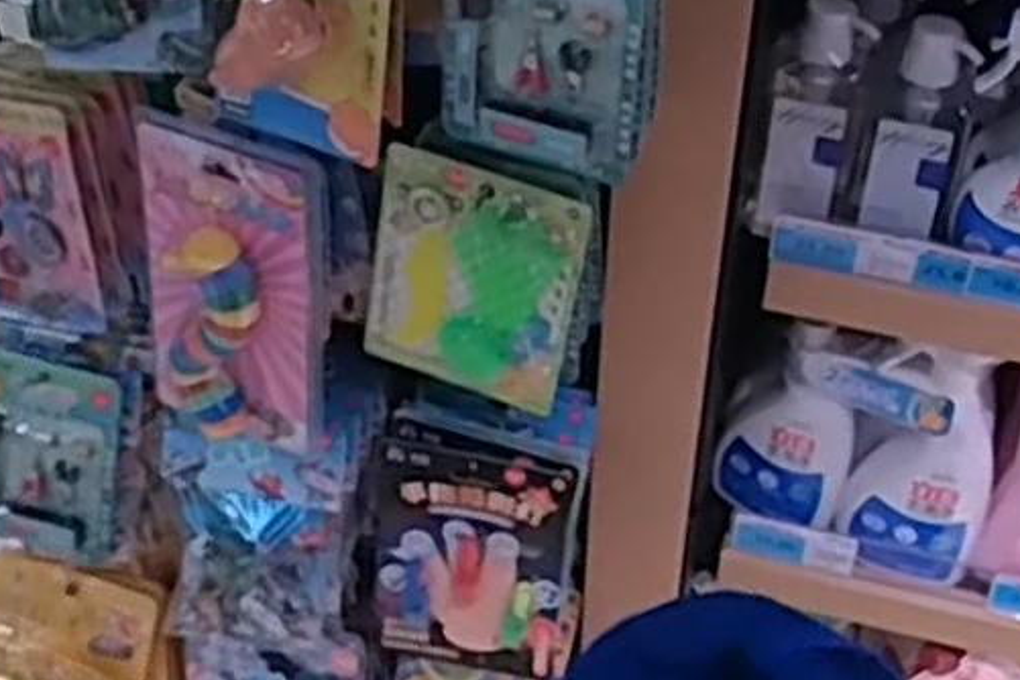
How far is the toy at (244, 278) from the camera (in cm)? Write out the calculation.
Edge pixels: (209, 127), (226, 438)
Actual size ~ 18.6 cm
Apparent size = sqrt((226 - 209)**2 + (438 - 127)**2) = 311 px
Focal length ~ 1370 px
Distance from the camera = focal length * actual size / apparent size = 1370 * 18.6 / 311 = 81.9 cm
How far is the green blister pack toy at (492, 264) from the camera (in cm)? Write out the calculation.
Edge pixels: (373, 252), (575, 309)
Actual size ~ 12.4 cm
Apparent size = sqrt((575 - 373)**2 + (309 - 252)**2) = 210 px
Distance from the camera = focal length * actual size / apparent size = 1370 * 12.4 / 210 = 80.9 cm
